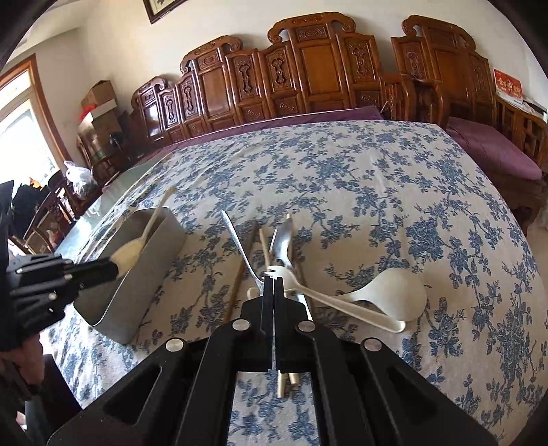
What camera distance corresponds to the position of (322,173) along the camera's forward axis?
343 millimetres

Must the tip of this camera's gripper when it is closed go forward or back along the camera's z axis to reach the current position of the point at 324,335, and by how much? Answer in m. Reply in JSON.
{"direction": "back", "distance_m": 0.057}

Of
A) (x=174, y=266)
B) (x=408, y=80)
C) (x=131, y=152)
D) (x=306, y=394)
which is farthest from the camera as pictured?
(x=131, y=152)

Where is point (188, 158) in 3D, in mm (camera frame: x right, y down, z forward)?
(-275, -237, 618)

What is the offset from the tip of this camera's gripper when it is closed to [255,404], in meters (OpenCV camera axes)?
(-0.015, 0.105, 0.001)

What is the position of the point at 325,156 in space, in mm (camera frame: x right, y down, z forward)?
(103, -147, 388)

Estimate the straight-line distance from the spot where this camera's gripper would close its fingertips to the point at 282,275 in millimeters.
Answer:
61

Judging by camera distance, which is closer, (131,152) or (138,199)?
(138,199)

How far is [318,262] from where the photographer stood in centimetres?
22.1

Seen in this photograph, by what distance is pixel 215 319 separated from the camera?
0.200m

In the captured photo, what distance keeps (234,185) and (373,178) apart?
0.812ft

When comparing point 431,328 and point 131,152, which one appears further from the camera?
point 131,152

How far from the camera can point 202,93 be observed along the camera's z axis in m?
1.196

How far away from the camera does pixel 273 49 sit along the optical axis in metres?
0.908

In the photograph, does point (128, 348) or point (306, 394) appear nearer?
point (306, 394)

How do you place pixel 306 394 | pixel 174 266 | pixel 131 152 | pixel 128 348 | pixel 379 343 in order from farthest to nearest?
pixel 131 152
pixel 174 266
pixel 128 348
pixel 306 394
pixel 379 343

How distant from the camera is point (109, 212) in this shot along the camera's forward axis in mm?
529

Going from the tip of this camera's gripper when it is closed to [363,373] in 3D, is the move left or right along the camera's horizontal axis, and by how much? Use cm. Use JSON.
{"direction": "right", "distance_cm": 3.0}

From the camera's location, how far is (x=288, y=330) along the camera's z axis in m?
0.078

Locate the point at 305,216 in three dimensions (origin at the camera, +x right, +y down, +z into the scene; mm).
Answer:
(43, -20, 278)

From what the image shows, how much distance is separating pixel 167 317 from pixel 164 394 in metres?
0.202

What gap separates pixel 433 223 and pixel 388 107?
878 millimetres

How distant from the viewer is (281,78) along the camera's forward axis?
1.003 metres

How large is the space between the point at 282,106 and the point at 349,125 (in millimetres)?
774

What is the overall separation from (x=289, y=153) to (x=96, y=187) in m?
1.825

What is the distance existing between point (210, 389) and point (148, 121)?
207.2 centimetres

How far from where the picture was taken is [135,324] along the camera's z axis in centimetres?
20.4
